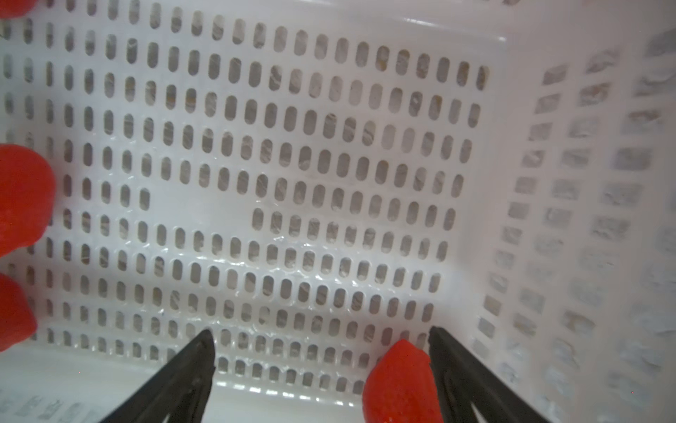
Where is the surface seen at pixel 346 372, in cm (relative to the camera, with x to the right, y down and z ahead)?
(1.3, 9.0, 14.0)

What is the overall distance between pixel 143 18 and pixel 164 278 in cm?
12.4

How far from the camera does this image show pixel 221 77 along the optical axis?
117 millimetres

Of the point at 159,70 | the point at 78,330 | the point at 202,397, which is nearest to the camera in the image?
the point at 202,397

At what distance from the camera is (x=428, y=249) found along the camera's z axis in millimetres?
131

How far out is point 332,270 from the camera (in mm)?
131

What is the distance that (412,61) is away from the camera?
118 mm

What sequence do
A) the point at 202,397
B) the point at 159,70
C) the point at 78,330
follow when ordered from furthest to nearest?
1. the point at 78,330
2. the point at 159,70
3. the point at 202,397

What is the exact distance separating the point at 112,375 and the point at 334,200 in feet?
0.54

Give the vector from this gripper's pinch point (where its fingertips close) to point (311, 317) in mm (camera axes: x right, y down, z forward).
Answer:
(-8, 8, 40)

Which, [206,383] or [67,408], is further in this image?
[67,408]

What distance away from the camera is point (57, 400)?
14.4 centimetres

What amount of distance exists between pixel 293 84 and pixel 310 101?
0.037 feet

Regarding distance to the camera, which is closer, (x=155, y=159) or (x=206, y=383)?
(x=206, y=383)

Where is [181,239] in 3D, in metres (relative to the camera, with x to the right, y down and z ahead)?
(-0.078, 0.016, 0.130)

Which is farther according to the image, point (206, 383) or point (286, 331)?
point (286, 331)

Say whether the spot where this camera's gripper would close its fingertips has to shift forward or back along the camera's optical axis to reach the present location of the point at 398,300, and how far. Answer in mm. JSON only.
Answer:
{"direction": "forward", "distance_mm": 40}

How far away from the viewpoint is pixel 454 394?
0.271ft

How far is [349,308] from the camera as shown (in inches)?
5.29

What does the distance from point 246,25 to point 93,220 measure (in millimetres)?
127

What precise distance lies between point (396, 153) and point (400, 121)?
0.01 m

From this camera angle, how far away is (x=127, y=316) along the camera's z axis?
0.14 metres

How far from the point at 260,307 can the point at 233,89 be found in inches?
4.33

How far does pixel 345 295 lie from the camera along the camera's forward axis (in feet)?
0.44

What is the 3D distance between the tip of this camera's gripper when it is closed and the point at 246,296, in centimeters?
5.9

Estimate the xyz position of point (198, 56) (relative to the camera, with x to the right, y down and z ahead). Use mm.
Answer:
(-62, -69, 116)

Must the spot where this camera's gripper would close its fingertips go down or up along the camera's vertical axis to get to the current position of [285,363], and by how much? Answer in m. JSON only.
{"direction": "down", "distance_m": 0.035}
